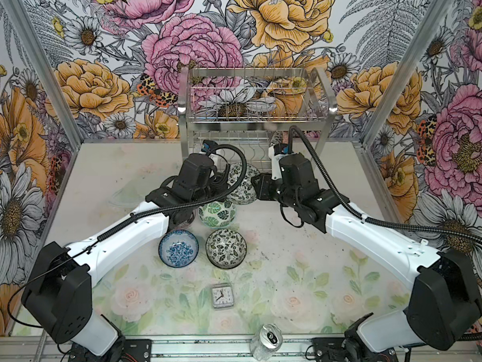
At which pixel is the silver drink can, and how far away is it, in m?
(270, 337), 0.657 m
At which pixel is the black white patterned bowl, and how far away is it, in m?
(225, 248), 0.904 m
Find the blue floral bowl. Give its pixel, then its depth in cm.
(176, 248), 92.3 cm
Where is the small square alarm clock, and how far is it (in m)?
(221, 293), 0.831 m
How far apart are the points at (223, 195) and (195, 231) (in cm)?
42.3
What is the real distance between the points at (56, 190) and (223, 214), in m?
0.619
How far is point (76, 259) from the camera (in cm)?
45.1
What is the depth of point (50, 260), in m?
0.439
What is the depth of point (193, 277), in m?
0.881
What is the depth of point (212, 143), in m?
0.716
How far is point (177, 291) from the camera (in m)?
0.854
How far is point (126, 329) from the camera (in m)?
0.794
